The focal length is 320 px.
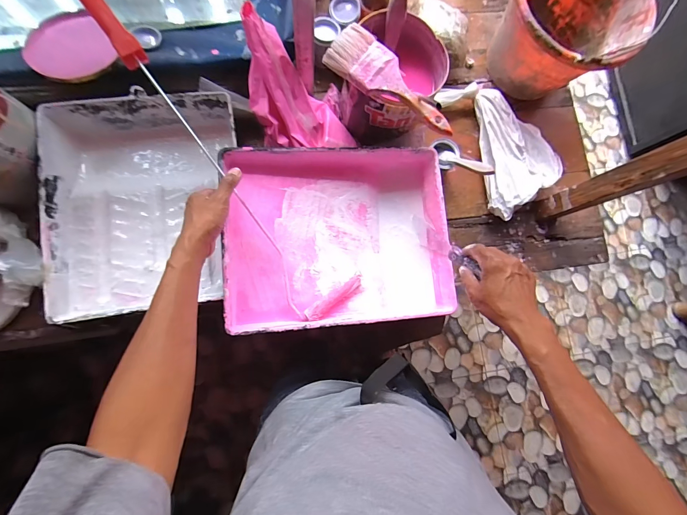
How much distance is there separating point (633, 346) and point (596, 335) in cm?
20.0

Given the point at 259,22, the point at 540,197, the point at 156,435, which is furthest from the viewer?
the point at 540,197

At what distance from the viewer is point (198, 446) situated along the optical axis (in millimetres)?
1237

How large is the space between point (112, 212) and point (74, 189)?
0.076 m

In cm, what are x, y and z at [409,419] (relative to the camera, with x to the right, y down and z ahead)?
(7.2, 17.8, 34.8)

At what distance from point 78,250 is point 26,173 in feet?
0.451

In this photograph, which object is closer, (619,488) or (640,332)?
(619,488)

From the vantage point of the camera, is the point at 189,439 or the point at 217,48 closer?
the point at 217,48

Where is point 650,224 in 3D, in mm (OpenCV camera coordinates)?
(1470, -158, 1515)

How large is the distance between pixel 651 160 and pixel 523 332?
0.294 m

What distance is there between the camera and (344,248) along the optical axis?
53.3cm

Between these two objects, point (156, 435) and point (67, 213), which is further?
point (67, 213)

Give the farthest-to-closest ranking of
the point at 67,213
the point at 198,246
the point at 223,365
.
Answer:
the point at 223,365
the point at 67,213
the point at 198,246

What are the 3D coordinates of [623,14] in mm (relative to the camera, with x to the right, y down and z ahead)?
(492, -427, 555)

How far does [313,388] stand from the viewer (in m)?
0.499

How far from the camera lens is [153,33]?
541mm

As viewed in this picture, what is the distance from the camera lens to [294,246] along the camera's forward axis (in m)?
0.513

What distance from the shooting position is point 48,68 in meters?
0.505

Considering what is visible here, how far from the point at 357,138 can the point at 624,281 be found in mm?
1580

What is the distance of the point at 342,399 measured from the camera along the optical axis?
17.16 inches

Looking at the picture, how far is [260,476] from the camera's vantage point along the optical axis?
34.0 cm

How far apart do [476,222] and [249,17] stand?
0.503 meters

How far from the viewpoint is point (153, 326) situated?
30.9cm
